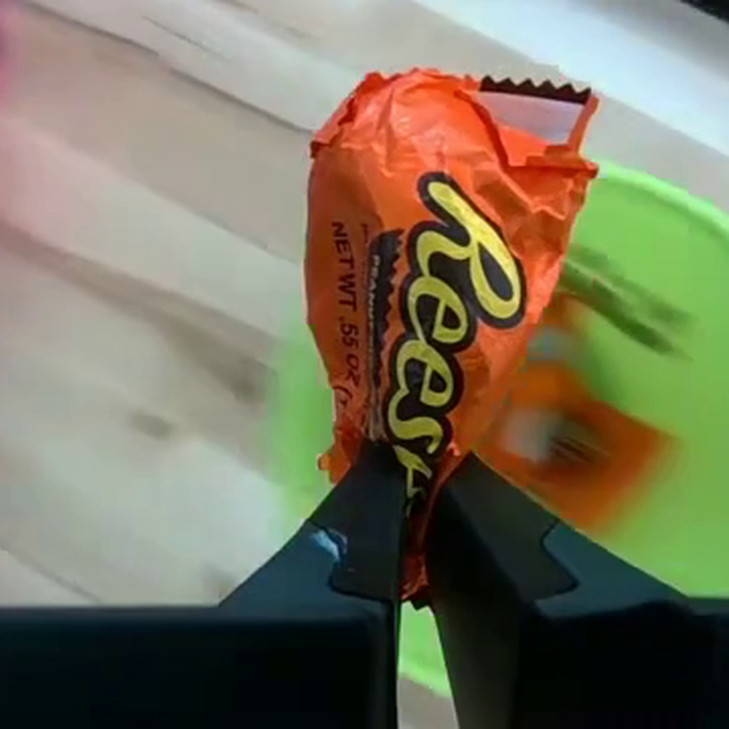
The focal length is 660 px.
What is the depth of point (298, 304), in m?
0.29
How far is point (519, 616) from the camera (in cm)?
6.2
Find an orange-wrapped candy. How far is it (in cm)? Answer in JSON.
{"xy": [452, 173], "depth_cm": 9.2}
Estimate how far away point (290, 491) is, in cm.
28.8
